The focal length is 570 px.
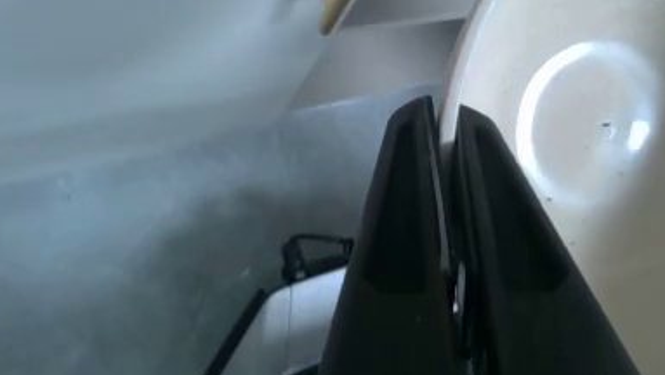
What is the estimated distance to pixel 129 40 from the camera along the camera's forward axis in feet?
1.32

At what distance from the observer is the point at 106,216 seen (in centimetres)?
85.0

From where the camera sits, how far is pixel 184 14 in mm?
382

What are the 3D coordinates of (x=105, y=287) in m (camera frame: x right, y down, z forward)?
(-0.311, 0.136, 0.836)

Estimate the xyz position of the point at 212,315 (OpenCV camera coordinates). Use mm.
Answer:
(-172, 185, 871)

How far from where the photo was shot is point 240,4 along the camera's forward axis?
38.7cm

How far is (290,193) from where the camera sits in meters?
0.93

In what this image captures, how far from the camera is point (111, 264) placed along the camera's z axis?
842 mm

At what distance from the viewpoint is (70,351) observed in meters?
0.81

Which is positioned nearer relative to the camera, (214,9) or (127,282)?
(214,9)

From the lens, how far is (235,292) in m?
0.88

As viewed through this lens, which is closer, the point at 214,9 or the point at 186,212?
the point at 214,9

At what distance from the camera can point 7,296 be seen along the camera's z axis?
2.625ft

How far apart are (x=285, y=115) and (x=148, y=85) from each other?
452mm

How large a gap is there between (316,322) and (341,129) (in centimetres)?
39.6

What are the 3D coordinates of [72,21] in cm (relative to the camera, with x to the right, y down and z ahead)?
(-15.6, -10.1, 35.5)

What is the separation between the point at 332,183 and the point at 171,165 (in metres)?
0.25

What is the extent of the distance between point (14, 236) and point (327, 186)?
441mm

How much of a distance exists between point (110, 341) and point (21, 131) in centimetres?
37.9

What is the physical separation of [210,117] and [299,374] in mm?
312

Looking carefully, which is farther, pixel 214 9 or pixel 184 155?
pixel 184 155
